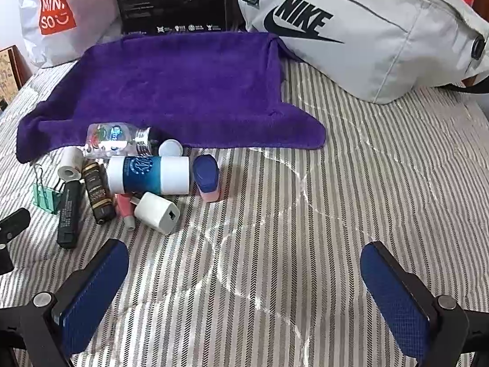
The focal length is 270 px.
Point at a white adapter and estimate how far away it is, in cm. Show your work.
Position in the image: (157, 213)
Opposite edges: (136, 201), (177, 224)
Size in pixels = sqrt((177 - 136)^2 + (224 - 201)^2) = 47 px
Physical size: about 4.1 cm
Depth = focal length * physical size / size in pixels = 270 * 4.1 / 47 = 23.6 cm
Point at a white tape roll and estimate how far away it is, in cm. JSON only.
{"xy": [70, 164], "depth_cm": 25.3}
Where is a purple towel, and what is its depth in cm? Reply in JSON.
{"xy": [177, 84], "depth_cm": 36.0}
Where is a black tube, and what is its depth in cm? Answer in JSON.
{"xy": [69, 213], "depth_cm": 23.1}
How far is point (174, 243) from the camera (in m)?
0.224
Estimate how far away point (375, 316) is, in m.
0.177
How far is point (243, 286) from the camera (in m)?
0.200
